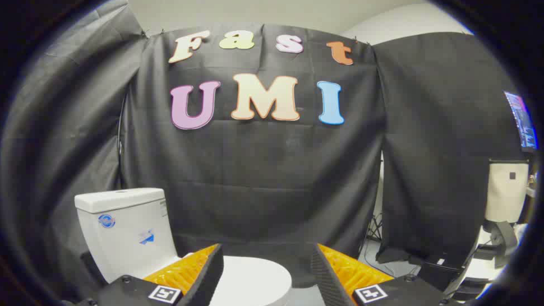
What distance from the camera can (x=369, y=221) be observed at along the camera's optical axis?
0.980 meters

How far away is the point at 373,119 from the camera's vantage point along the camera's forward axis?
989 millimetres

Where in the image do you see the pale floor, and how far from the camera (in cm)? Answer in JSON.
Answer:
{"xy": [302, 304], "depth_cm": 55.6}

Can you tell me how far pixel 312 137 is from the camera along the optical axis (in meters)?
0.902

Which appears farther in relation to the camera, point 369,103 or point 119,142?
point 369,103

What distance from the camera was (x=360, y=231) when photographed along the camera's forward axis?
0.950 metres

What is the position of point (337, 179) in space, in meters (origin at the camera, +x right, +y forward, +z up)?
(0.354, 0.931, -0.153)

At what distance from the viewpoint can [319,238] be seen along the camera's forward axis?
88.1 centimetres

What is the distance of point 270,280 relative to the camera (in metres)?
0.353

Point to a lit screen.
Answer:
(523, 119)

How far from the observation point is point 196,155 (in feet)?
2.799

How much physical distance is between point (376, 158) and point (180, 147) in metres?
1.097

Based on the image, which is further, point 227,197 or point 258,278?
point 227,197

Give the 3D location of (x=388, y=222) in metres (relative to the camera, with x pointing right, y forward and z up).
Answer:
(0.817, 0.996, -0.521)

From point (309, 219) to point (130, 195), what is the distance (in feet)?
2.738

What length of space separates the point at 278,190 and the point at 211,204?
345 millimetres

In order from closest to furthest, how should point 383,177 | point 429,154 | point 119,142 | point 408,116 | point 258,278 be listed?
1. point 258,278
2. point 119,142
3. point 429,154
4. point 408,116
5. point 383,177

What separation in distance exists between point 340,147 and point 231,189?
605mm

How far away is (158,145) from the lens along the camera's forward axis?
2.741 feet
